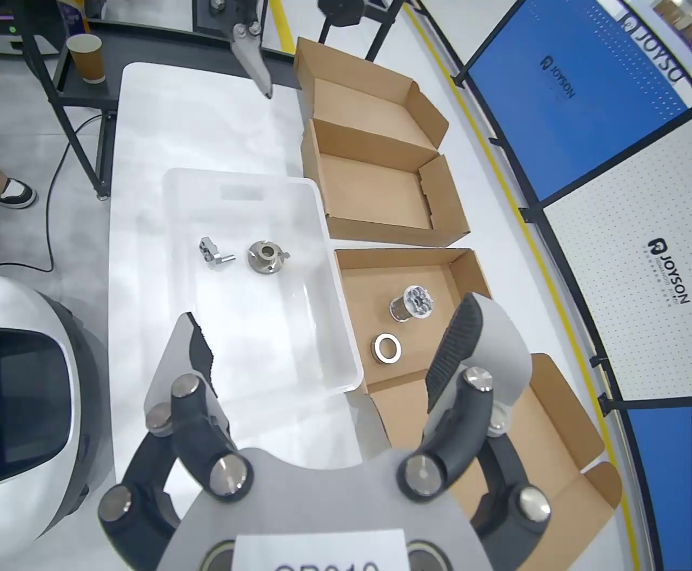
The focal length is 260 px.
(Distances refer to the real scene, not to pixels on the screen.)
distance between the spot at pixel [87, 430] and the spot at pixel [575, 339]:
247 centimetres.
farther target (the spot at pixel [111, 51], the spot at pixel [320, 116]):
The spot at pixel [111, 51].
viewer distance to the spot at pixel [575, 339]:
170 centimetres.
